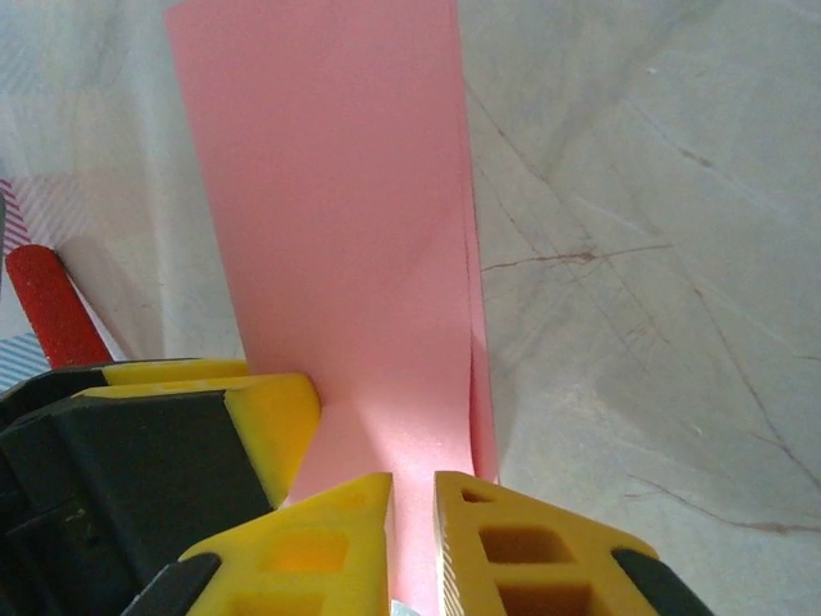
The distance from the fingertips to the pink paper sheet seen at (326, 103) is 4 inches.
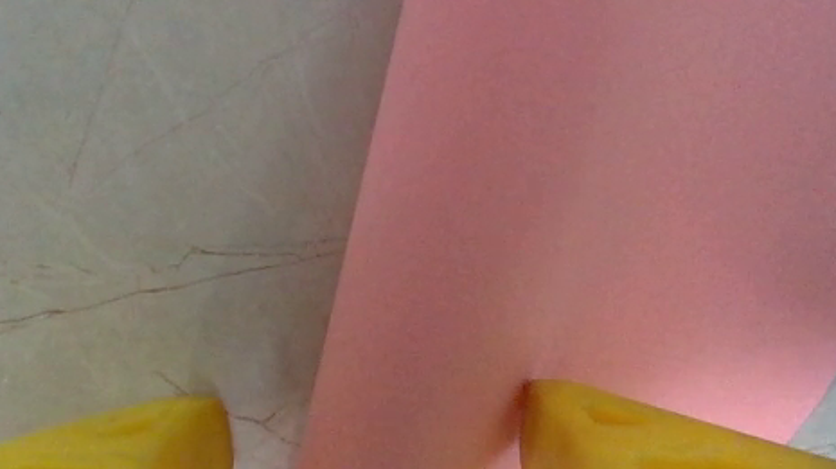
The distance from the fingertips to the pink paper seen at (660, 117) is 2 inches.
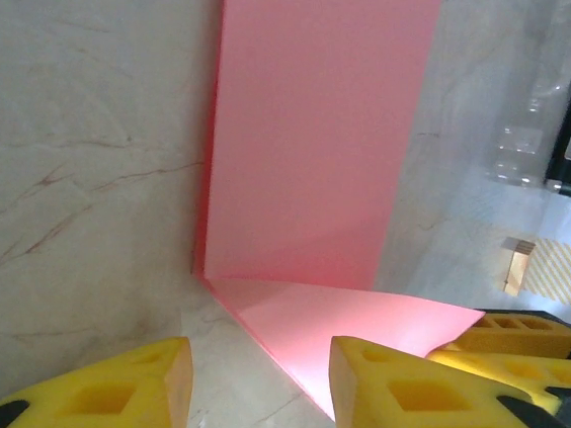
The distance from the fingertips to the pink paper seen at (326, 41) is 3 inches.
